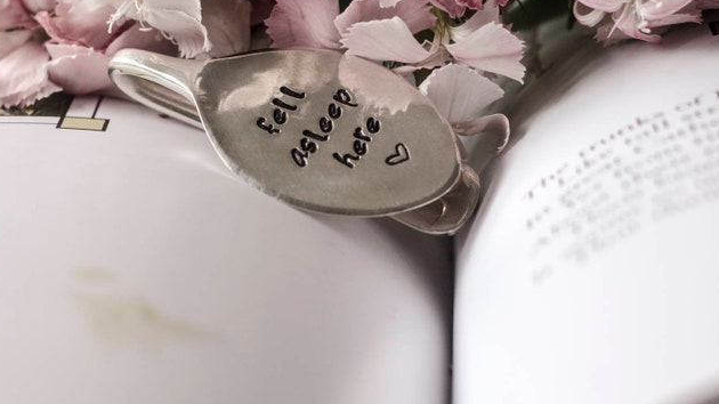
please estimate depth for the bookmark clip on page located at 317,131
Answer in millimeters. about 262 millimeters
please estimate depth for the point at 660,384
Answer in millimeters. about 214 millimeters
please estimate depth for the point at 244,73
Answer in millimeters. about 267 millimeters
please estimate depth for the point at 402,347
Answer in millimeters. about 252 millimeters
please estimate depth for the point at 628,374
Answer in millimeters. about 217 millimeters
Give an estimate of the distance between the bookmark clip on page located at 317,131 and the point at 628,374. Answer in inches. about 2.8 inches
